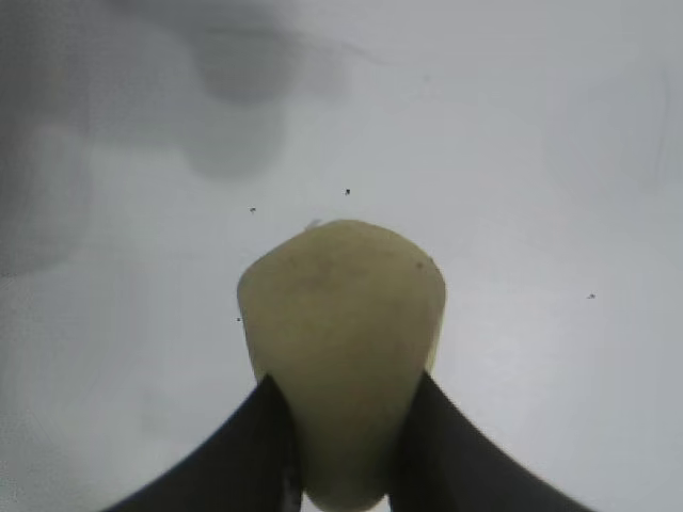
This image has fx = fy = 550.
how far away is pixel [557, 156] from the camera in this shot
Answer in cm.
27.5 cm.
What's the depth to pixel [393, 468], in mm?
102 mm.
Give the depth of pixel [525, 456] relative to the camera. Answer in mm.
308 mm.
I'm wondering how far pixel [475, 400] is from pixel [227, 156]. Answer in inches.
7.3 in.
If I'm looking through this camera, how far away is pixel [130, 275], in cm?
28.4 cm.
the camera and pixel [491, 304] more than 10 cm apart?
Yes.
